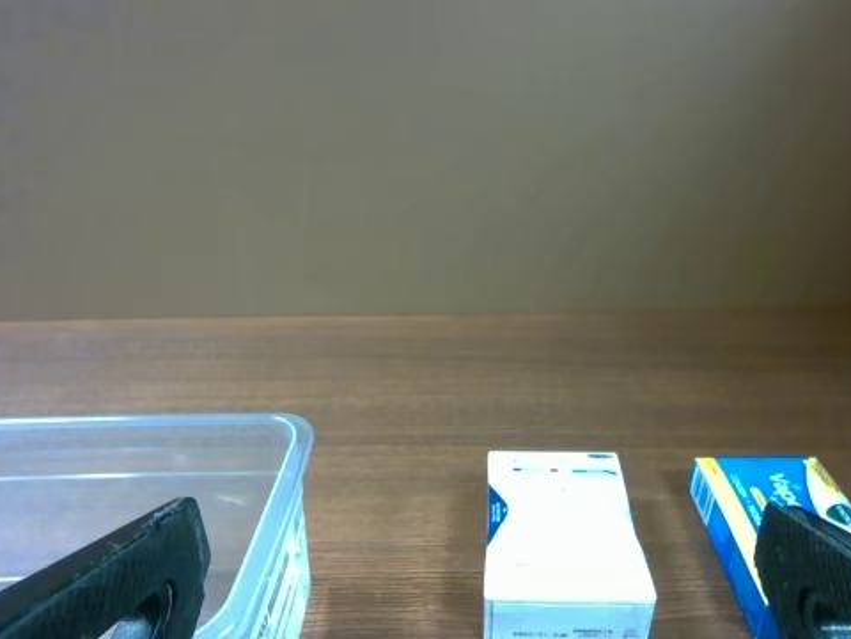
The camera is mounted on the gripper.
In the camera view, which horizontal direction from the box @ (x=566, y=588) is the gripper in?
Left.
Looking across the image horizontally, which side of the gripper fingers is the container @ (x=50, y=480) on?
Left.
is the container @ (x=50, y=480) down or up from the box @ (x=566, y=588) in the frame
Up.
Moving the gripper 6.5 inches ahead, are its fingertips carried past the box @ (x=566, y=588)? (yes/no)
Yes.
